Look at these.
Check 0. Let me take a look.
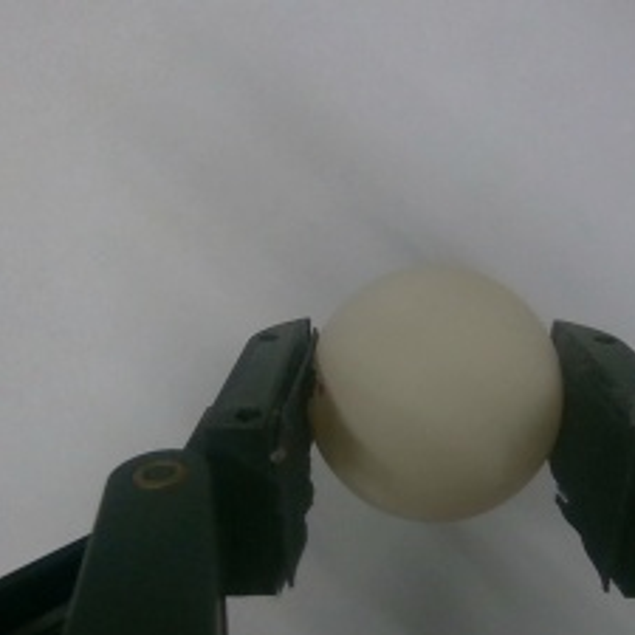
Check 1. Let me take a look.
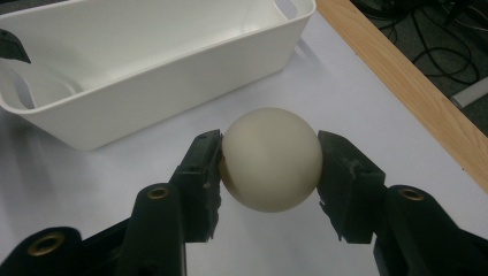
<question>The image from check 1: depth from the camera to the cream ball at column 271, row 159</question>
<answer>8.7cm or so.</answer>
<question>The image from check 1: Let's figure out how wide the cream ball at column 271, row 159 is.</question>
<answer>3.5cm wide.</answer>
